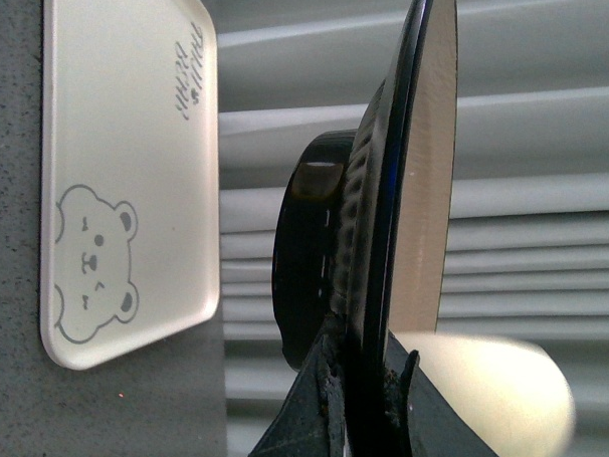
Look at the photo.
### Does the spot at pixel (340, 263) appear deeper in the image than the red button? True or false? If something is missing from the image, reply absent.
absent

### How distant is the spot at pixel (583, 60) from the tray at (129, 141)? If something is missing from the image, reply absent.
52.0 centimeters

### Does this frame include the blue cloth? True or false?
false

